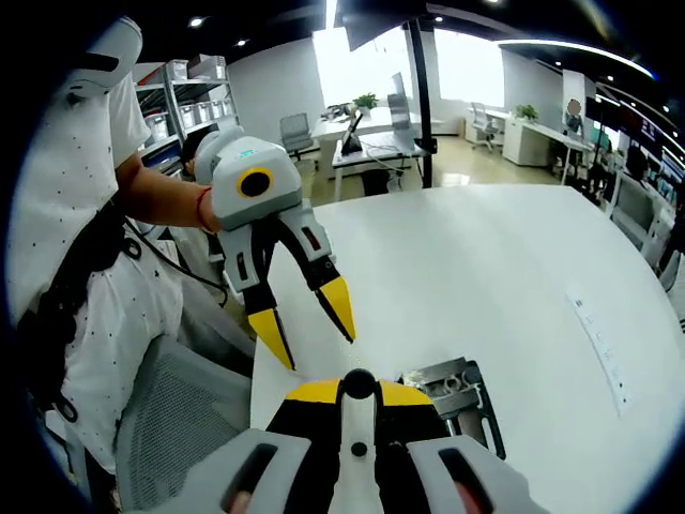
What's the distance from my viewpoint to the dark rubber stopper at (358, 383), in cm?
around 10.7 cm
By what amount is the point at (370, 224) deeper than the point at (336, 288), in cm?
around 33.7 cm
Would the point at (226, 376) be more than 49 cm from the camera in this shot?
no
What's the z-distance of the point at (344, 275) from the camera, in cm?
around 41.8 cm
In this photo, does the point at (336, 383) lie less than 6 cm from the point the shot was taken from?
no
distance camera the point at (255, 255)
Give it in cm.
around 17.8 cm
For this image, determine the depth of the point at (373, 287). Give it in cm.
around 38.7 cm
